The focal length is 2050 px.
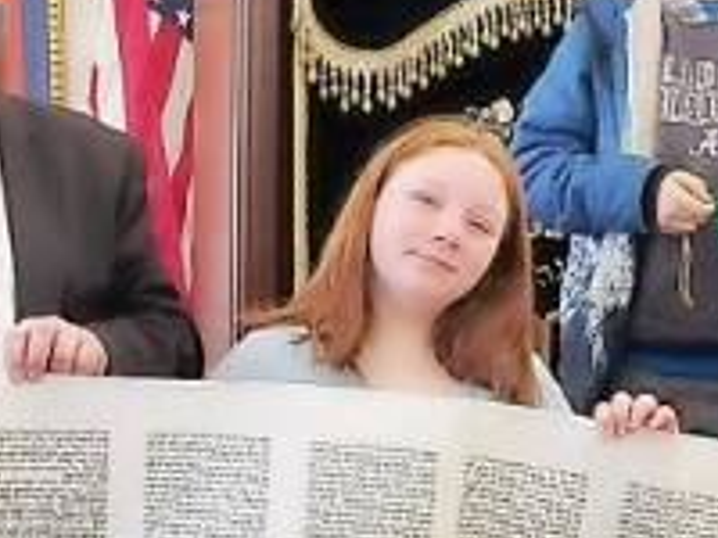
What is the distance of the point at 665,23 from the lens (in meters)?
2.61

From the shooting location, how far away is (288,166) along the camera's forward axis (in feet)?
9.45

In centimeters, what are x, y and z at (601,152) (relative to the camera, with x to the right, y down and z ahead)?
(30, -15, 263)

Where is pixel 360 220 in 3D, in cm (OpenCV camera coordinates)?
(0, -5, 220)

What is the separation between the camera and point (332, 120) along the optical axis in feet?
9.45

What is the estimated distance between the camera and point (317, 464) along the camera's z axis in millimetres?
2083

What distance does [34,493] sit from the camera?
2070 millimetres

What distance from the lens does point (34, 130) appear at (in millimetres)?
2229

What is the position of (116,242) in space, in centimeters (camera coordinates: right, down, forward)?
(-27, -3, 225)

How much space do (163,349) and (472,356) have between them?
1.09 feet

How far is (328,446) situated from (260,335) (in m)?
0.21

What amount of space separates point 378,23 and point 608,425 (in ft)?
3.08

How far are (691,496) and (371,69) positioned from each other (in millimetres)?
966

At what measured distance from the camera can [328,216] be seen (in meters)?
2.90

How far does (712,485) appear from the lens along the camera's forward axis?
2.12 meters

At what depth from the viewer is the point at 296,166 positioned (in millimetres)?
2882
